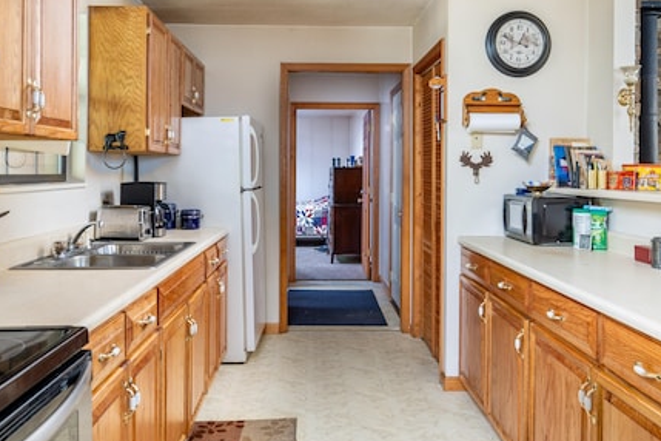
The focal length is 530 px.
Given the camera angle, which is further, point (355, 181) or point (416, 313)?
point (355, 181)

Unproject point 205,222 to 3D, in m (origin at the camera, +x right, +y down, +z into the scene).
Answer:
(-0.82, 0.01, 3.52)

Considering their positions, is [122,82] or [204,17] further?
[204,17]

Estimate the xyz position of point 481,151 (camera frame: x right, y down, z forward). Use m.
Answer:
(0.89, -0.41, 3.10)

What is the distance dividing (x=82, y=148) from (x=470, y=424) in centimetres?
246

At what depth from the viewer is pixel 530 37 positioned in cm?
302

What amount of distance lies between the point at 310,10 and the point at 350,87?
201 centimetres

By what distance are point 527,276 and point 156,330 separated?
143cm

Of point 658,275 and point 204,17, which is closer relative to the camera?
point 658,275

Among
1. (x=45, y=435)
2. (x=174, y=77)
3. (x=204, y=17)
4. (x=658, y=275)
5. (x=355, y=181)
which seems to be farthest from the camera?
(x=355, y=181)

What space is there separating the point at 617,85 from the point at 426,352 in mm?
2136

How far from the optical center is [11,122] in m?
1.52

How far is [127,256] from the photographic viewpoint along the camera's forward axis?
2549 mm

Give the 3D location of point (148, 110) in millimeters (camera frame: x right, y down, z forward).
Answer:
(-976, -593, 2810)

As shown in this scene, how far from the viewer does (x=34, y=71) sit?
1.63m

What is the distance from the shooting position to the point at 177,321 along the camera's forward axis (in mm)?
2267

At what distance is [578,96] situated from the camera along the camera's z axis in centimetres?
307

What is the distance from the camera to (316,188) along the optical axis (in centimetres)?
934

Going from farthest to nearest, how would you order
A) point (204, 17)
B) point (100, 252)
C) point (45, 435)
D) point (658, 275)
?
point (204, 17) → point (100, 252) → point (658, 275) → point (45, 435)

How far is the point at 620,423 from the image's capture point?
60.0 inches

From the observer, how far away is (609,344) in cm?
157

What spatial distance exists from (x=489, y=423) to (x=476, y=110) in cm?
166

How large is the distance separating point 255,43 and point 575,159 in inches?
97.1
